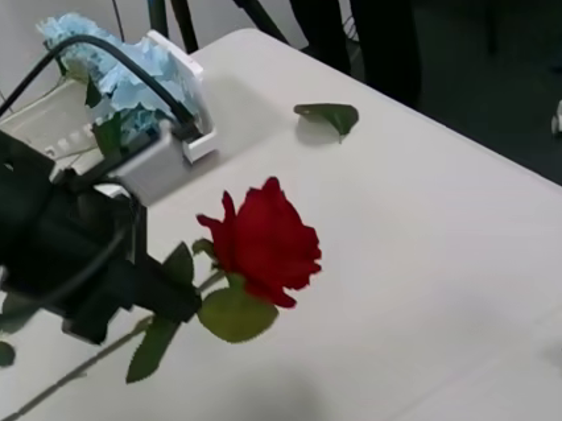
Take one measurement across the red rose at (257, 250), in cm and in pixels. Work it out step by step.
Actual size ≈ 6.0 cm
Opposite edges: (229, 272), (299, 220)
Size in the image = √((299 − 229)² + (272 − 220)²) = 87 px
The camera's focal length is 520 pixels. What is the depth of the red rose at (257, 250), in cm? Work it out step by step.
Distance = focal length × actual size / size in the image = 520 × 6.0 / 87 = 35.9 cm
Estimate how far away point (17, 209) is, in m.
0.279
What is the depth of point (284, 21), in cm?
252.0
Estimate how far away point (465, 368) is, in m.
0.400
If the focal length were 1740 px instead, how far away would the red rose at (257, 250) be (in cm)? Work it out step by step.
Distance = focal length × actual size / size in the image = 1740 × 6.0 / 87 = 120.0 cm
